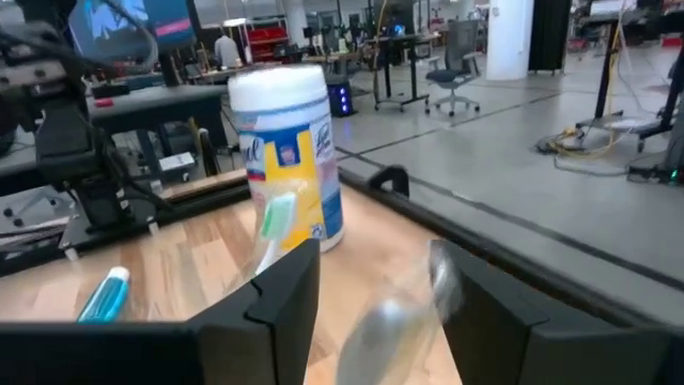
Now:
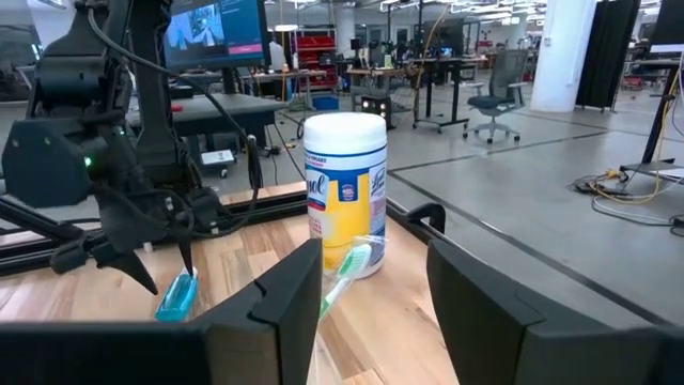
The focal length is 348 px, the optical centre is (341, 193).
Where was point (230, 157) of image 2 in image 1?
[190, 160]
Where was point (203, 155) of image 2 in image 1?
[161, 161]
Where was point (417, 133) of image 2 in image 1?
[380, 114]
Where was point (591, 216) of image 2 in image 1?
[554, 174]
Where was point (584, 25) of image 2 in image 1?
out of view
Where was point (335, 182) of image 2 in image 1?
[271, 144]
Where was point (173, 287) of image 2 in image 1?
[97, 294]
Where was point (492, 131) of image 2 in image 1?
[452, 103]
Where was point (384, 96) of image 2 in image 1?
[342, 81]
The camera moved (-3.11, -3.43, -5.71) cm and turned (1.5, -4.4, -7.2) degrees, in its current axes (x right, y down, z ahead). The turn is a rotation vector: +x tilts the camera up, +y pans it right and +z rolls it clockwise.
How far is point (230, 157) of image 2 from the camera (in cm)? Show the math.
In image 1: (190, 160)
Lens distortion: small
Corrected for the turn = (190, 160) rotated by (-1.5, 4.4, 7.2) degrees = (226, 154)
Disparity in x = 226 - 230 = -4 px, too small to triangulate
Estimated depth ~ 349.4 cm
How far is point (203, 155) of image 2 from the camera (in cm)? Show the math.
In image 1: (161, 161)
Lens distortion: small
Corrected for the turn = (161, 161) rotated by (-1.5, 4.4, 7.2) degrees = (199, 151)
Disparity in x = 199 - 203 = -4 px, too small to triangulate
Estimated depth ~ 352.4 cm
